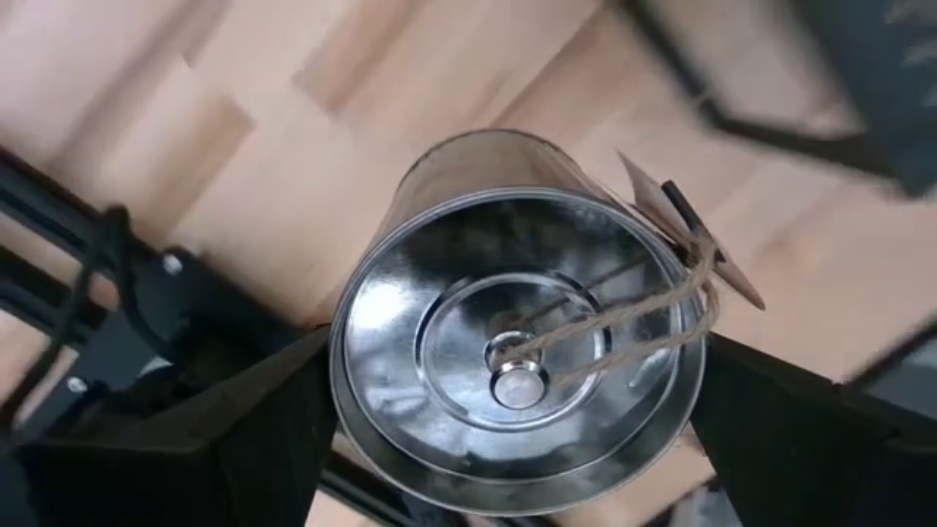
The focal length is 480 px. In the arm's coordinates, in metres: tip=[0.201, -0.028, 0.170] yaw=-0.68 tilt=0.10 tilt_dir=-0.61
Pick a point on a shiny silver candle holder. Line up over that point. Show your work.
Shiny silver candle holder: pixel (514, 321)
Spot straight below the gripper: (516, 350)
Gap right in the image ≈ -0.003 m
Gap up in the image ≈ 0.015 m
Image right, in the arm's axes = (cos(yaw), sin(yaw)) = (cos(-0.68), sin(-0.68)) = (0.778, -0.629)
Image up, in the arm's axes = (-sin(yaw), cos(yaw)) = (0.629, 0.778)
Move = gap right × image right + gap up × image up = -0.003 × (0.778, -0.629) + 0.015 × (0.629, 0.778) = (0.007, 0.014) m
New position = tip + move = (0.201, -0.028) + (0.007, 0.014) = (0.208, -0.014) m
Distance to move = √(0.007² + 0.014²) = 0.016 m
Lined up before the move (within 0.02 m)? 0.016 < 0.02, so yes
